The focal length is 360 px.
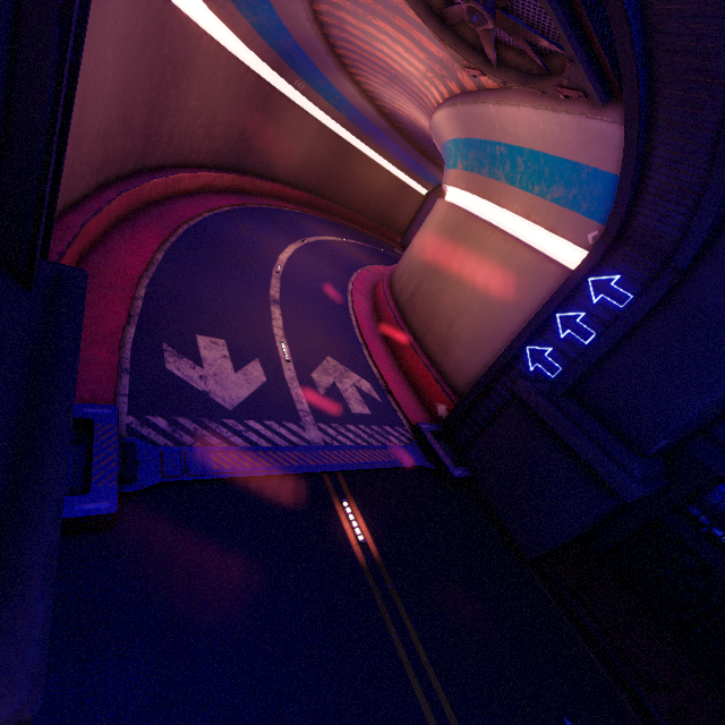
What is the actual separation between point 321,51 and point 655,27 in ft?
75.6

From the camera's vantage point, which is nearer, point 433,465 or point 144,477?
point 144,477

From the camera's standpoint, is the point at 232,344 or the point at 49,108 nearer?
the point at 49,108

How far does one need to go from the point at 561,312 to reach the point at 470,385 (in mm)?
4524

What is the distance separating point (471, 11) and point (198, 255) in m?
13.1

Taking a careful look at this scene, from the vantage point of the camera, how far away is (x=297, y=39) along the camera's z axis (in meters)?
21.8

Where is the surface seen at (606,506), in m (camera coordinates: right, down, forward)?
(7.12, 4.21, 10.58)

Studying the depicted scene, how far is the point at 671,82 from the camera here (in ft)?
24.2

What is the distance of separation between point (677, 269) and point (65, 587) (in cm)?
1469

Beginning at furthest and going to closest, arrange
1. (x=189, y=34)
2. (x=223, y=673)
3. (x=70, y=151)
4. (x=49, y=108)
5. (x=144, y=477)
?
(x=189, y=34) > (x=70, y=151) > (x=144, y=477) > (x=223, y=673) > (x=49, y=108)

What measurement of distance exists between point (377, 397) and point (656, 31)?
1208cm

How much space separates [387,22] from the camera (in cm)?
1587

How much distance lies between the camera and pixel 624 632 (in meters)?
11.0

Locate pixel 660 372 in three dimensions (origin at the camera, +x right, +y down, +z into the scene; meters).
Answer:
(8.23, 0.27, 9.99)

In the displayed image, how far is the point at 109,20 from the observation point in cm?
910

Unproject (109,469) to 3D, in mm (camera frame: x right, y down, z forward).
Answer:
(-4556, 1926, 6523)

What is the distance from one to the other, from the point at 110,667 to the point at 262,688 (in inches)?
86.0

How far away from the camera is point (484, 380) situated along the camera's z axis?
1366 centimetres

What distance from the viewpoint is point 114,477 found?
6.47m

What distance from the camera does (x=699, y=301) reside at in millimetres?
9555

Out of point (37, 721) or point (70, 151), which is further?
point (70, 151)

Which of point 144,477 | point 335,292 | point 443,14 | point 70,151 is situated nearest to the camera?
point 144,477

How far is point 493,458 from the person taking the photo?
12.8 metres
